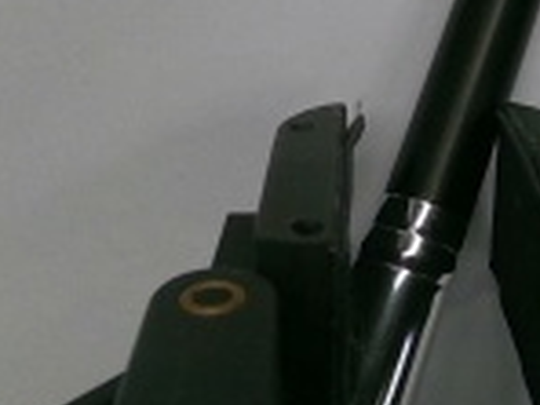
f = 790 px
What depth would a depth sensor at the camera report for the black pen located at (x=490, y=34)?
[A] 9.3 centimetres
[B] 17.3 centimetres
[A]
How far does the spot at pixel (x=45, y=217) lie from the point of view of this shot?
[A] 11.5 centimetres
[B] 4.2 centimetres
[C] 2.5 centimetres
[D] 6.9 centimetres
[A]
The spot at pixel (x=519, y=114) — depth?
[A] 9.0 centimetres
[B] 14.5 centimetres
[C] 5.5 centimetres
[A]
